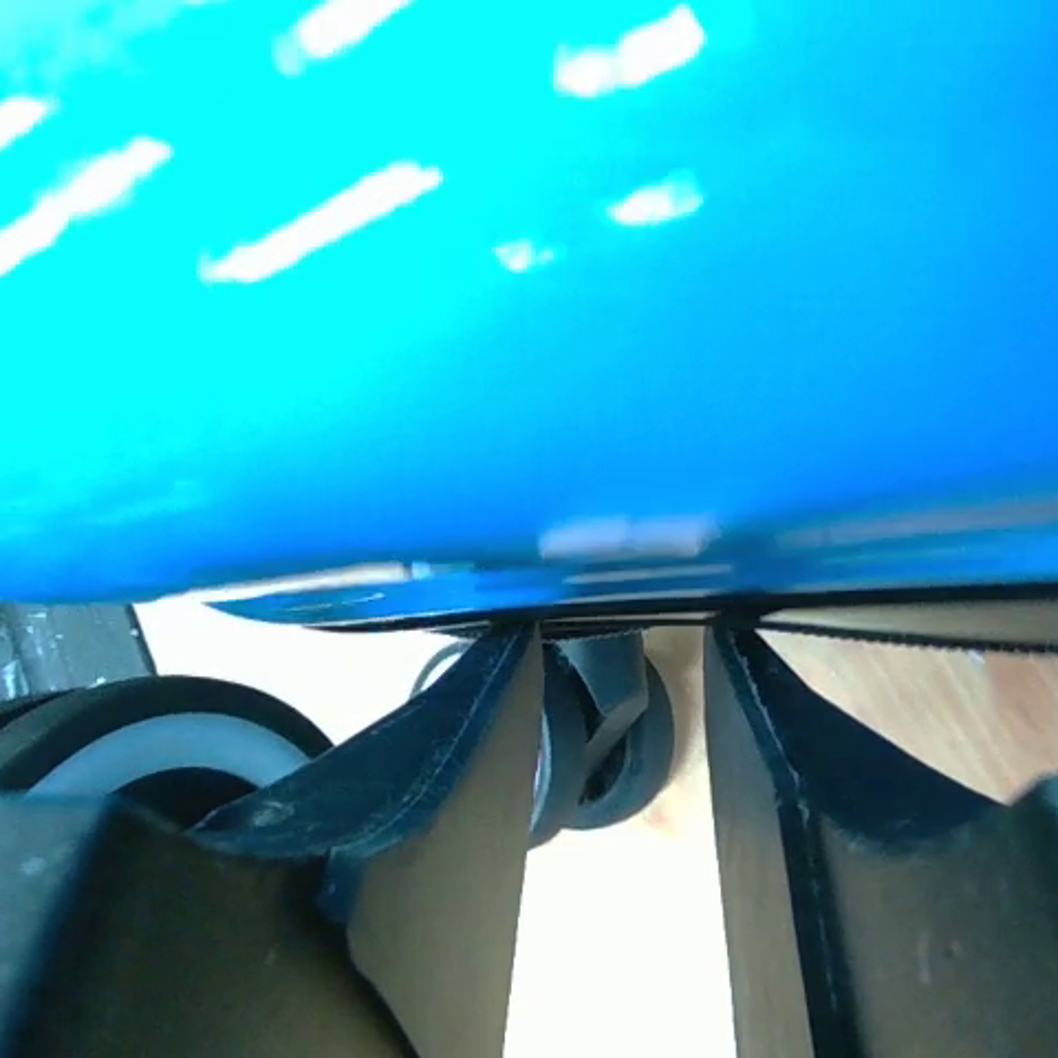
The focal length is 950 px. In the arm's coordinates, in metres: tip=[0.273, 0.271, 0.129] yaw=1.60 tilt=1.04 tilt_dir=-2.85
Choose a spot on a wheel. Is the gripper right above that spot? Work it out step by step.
Wheel: at (607, 752)
Going straight down, the gripper lands at: (775, 634)
Error right in the image ≈ -0.040 m
Error up in the image ≈ -0.031 m
Image right, in the arm's axes = (cos(yaw), sin(yaw)) = (cos(1.60), sin(1.60)) = (-0.029, 1.000)
Image up, in the arm's axes = (-sin(yaw), cos(yaw)) = (-1.000, -0.029)
Move = error right × image right + error up × image up = -0.040 × (-0.029, 1.000) + (-0.031) × (-1.000, -0.029) = (0.032, -0.039) m
Goal = tip + move = (0.273, 0.271) + (0.032, -0.039) = (0.305, 0.232) m
Distance to move = √(0.032² + (-0.039)²) = 0.050 m
Lined up (within 0.02 m)? 0.050 ≥ 0.02, so no
